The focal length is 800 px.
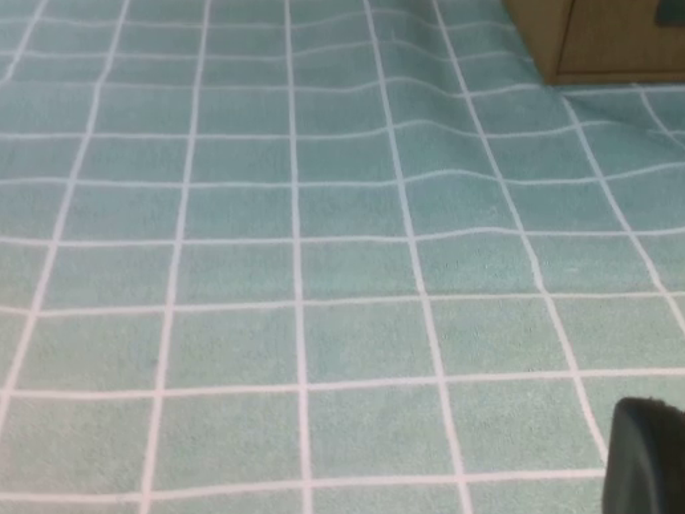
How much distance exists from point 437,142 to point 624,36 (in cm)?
6.4

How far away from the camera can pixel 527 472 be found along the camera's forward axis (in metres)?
0.135

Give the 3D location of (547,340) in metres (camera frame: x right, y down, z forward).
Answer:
(0.041, 0.017, 0.161)

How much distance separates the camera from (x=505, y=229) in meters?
0.189

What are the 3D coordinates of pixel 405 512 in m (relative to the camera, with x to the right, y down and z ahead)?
(0.010, 0.041, 0.129)

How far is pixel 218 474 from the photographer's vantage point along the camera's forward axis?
0.439 ft

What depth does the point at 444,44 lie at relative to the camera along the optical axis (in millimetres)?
264

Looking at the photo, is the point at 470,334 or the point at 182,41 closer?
the point at 470,334

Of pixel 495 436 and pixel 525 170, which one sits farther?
pixel 525 170

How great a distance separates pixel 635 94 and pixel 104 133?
152mm

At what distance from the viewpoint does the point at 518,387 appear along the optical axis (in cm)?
14.9

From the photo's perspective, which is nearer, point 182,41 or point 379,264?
point 379,264

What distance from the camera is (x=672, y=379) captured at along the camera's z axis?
0.499 ft

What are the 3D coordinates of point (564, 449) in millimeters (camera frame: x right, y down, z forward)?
(39, 34, 139)

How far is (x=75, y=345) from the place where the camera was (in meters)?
0.155

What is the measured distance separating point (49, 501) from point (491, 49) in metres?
0.194

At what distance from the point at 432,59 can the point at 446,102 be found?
0.029 meters

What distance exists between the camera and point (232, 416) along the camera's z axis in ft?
0.470

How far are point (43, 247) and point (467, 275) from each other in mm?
93

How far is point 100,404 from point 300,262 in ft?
0.175

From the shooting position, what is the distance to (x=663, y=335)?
16.1cm
